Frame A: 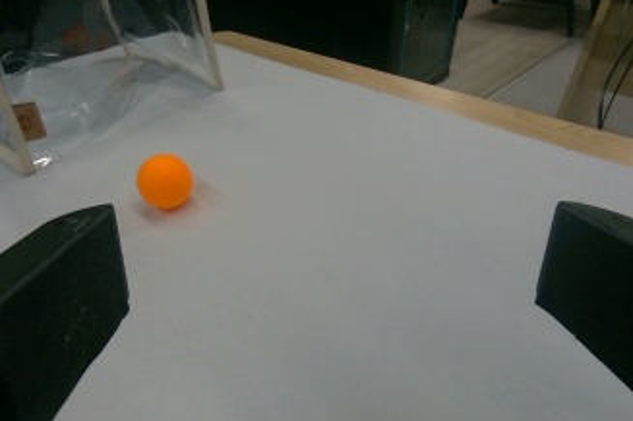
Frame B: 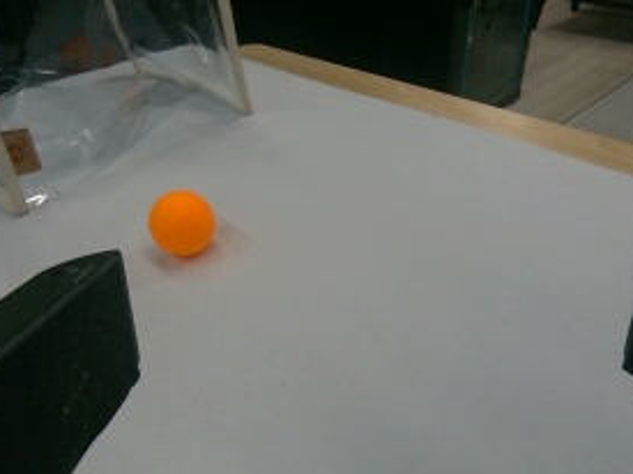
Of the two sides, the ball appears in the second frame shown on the left.
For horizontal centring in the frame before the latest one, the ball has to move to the right.
